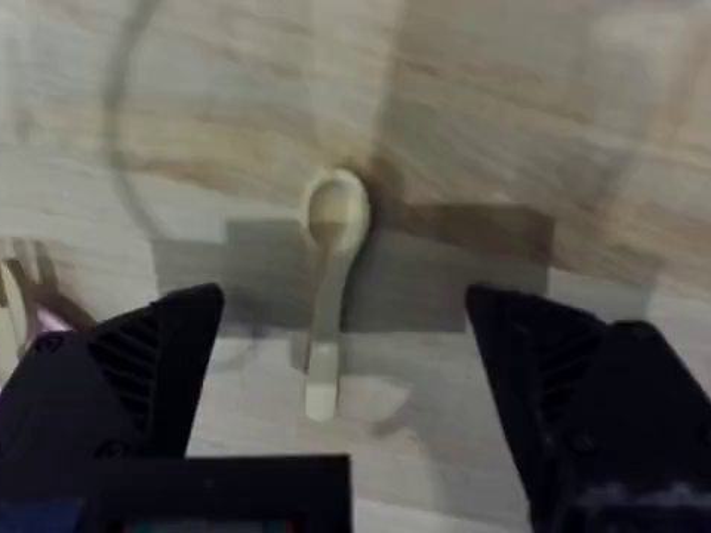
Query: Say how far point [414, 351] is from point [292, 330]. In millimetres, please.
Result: 50 millimetres
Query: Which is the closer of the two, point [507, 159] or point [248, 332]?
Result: point [507, 159]
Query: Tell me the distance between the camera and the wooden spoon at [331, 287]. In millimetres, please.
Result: 204 millimetres
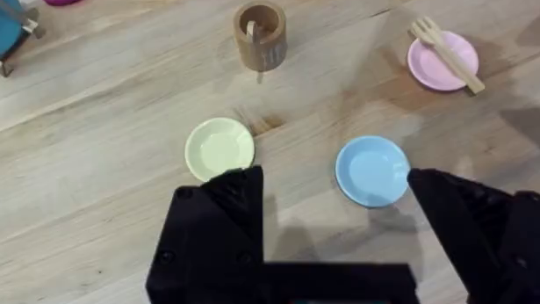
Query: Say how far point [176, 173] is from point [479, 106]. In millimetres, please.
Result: 360 millimetres
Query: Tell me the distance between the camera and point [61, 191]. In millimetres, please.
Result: 369 millimetres
